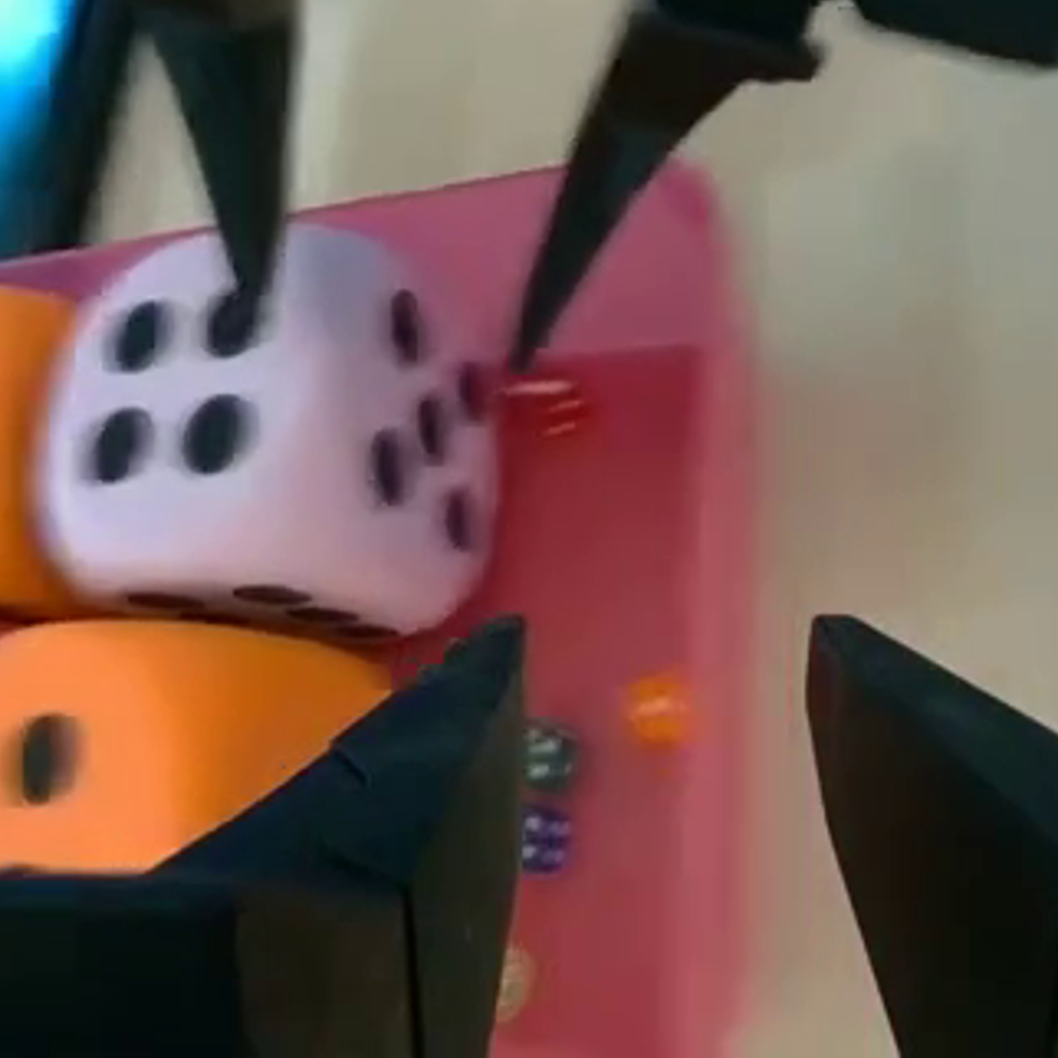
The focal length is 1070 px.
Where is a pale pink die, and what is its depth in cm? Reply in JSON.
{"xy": [271, 438], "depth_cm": 20.4}
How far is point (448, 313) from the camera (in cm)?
24.7
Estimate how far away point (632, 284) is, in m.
0.26
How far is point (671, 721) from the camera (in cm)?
23.9
